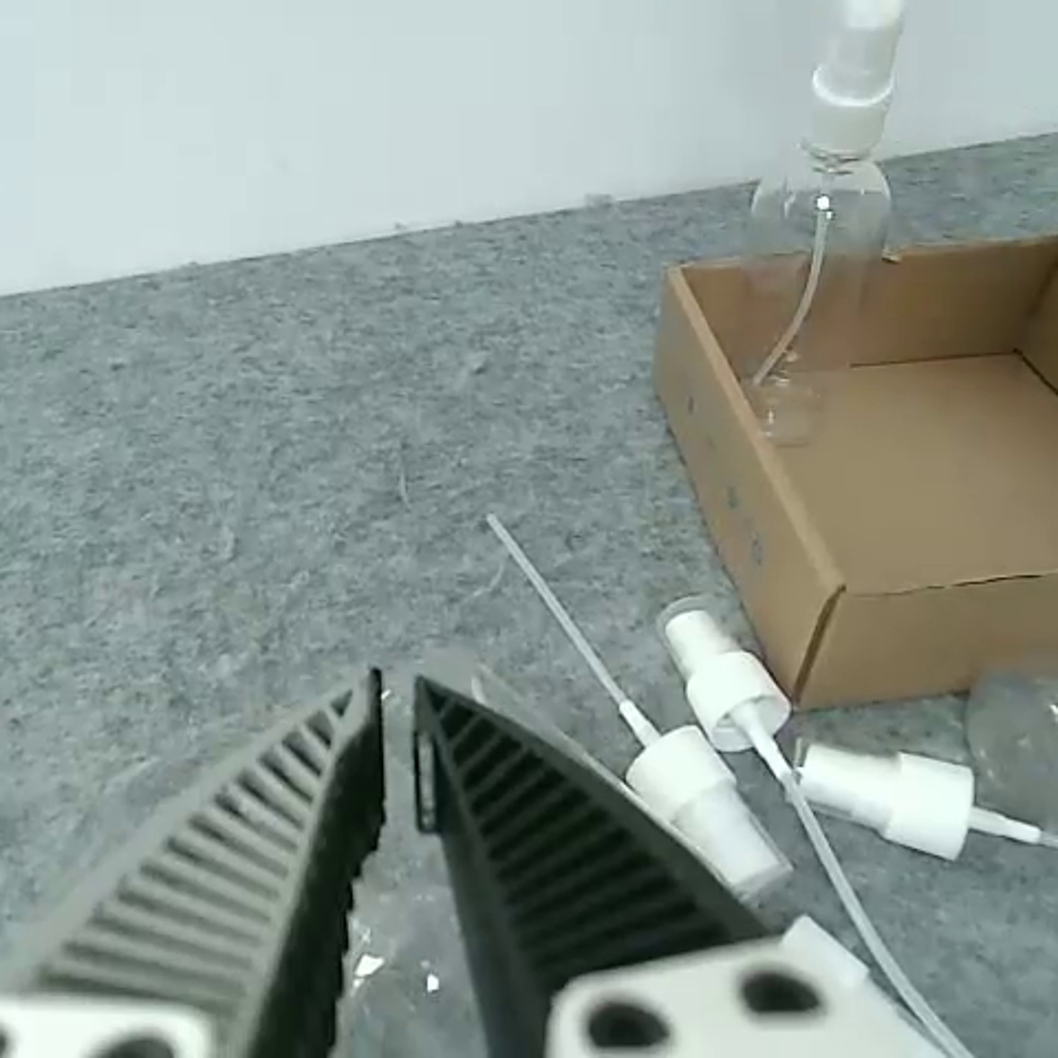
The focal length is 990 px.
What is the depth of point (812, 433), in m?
0.39
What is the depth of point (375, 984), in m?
0.24
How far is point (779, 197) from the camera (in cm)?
32.8
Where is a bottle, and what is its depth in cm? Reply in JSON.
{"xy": [818, 214], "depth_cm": 32.8}
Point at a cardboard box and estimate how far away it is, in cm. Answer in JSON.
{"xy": [986, 508], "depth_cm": 37.2}
